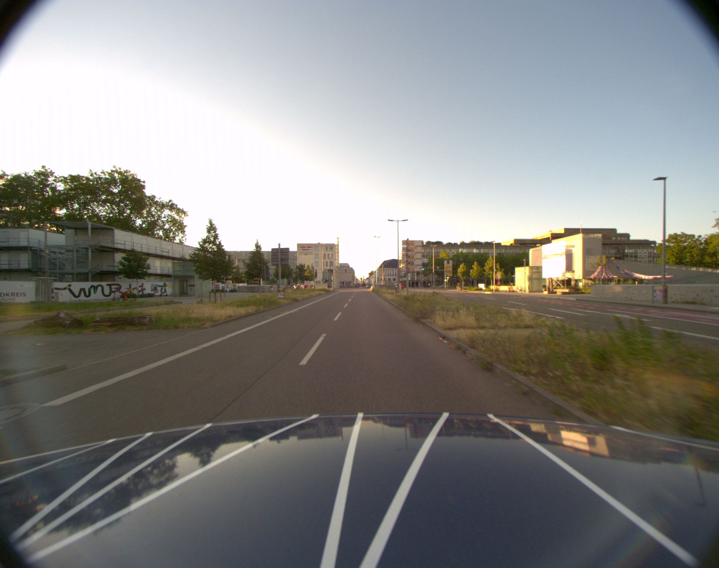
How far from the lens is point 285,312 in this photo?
606 inches

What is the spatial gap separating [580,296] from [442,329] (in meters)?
30.1

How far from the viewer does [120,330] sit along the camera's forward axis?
939cm

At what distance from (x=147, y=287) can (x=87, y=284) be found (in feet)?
22.6

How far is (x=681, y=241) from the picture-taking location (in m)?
72.2

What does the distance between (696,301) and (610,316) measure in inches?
543

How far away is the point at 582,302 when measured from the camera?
20982 millimetres

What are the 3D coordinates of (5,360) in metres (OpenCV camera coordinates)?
(-8.74, 1.80, 6.21)

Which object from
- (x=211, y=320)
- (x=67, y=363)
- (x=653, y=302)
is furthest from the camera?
(x=653, y=302)

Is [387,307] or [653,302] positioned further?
[653,302]

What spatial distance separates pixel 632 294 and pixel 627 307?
920 cm

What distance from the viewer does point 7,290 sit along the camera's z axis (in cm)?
2171

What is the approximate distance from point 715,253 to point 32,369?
118 meters

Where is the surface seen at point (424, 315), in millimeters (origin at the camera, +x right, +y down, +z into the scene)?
(2373, 1073, 9422)

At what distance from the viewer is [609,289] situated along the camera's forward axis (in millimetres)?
24460

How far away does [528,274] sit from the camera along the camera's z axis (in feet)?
131

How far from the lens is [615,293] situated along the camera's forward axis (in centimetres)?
2386

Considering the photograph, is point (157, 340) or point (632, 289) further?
point (632, 289)

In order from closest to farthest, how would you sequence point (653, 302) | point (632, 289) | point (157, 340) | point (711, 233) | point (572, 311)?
point (157, 340), point (572, 311), point (653, 302), point (632, 289), point (711, 233)

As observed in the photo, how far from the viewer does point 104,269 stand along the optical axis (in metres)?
31.6

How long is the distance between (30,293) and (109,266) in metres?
7.15

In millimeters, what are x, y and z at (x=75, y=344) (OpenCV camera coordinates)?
(-8855, 1786, 7829)
